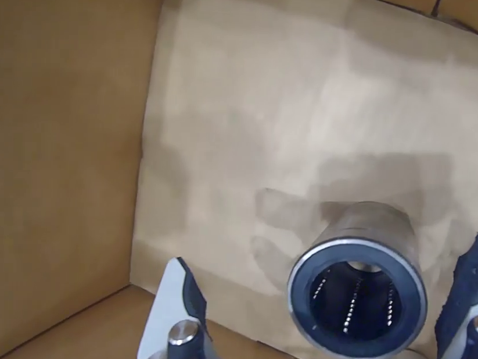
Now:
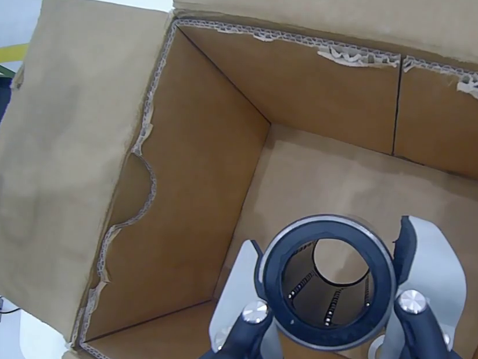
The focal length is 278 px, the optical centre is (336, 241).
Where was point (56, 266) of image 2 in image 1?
out of view
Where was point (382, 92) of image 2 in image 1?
out of view
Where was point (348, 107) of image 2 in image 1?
out of view
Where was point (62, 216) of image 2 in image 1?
out of view
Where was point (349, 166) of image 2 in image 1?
[336, 42]
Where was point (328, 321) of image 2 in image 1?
moved
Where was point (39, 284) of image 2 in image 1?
out of view
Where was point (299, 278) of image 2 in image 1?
moved
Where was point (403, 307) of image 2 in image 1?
moved
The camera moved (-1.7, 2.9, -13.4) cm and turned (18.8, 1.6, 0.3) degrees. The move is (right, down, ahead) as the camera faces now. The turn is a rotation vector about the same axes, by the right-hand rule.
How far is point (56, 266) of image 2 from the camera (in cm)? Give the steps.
Same point in image 1: out of view, so can't triangulate
Depth ≈ 17.3 cm
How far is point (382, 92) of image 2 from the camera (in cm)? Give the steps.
Same point in image 1: out of view, so can't triangulate
Depth ≈ 16.7 cm
